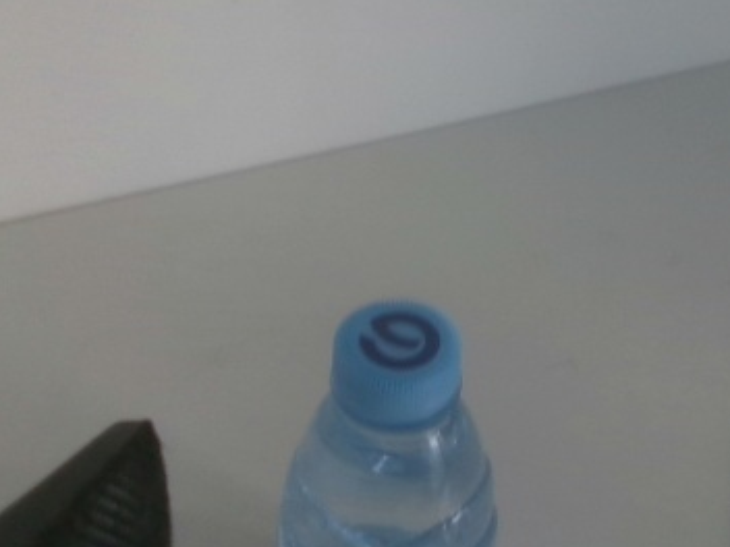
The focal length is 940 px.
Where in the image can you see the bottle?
(392, 475)

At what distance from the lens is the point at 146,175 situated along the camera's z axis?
0.549 metres

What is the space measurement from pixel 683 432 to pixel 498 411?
83mm

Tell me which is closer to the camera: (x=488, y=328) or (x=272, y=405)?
(x=272, y=405)

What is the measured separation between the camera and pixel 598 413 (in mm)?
423

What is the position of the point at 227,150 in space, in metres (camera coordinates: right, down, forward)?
(-0.081, -0.073, 0.560)

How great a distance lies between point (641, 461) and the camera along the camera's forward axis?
1.320ft

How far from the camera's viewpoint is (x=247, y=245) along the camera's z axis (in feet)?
1.683

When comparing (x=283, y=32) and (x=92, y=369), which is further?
(x=283, y=32)

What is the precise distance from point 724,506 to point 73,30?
0.377 meters

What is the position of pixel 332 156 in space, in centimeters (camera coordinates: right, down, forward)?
(-2.0, -7.3, 58.1)

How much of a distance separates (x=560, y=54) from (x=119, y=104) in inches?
11.25

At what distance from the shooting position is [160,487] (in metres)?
0.119

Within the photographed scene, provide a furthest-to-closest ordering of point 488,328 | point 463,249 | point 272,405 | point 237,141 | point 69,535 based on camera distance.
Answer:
point 237,141, point 463,249, point 488,328, point 272,405, point 69,535

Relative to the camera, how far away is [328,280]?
1.610ft

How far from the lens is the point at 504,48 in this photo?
1.942ft

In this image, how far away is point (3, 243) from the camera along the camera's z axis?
511mm

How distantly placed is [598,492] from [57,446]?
0.227 m
